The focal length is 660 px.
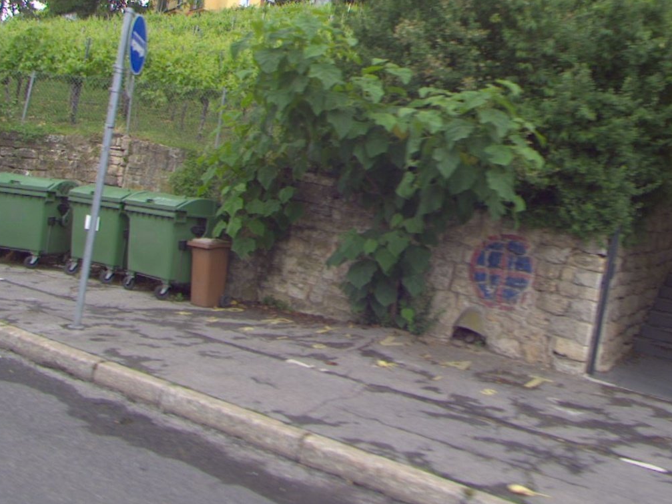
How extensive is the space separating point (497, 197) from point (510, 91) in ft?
3.04

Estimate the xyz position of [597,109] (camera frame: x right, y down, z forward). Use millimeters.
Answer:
(2727, -1428, 6698)

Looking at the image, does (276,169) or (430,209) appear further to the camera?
(276,169)

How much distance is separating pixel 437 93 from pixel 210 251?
381cm

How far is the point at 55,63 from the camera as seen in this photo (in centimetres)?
1416

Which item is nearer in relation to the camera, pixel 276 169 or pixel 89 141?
pixel 276 169

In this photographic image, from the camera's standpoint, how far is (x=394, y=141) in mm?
7445

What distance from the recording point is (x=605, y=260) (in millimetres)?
7241

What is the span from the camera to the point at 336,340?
8.04 metres

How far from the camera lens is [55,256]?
1129 centimetres

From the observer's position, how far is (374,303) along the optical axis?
843 cm

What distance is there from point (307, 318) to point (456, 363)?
2685mm

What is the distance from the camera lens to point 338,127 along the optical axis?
6.73 meters

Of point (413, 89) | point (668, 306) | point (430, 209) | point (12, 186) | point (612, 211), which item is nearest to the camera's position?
point (430, 209)

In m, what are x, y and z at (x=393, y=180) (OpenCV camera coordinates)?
(0.69, -0.82, 7.76)

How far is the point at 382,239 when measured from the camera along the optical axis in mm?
8258

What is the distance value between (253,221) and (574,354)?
510cm

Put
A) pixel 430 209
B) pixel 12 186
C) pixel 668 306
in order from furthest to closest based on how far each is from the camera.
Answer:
1. pixel 12 186
2. pixel 668 306
3. pixel 430 209

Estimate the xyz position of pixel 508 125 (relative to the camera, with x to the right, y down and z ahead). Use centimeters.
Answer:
(183, -129, 689)

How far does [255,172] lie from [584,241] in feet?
15.0

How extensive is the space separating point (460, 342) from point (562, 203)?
2.11 m

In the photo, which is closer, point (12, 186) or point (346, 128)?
point (346, 128)

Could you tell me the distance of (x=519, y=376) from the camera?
7274 millimetres
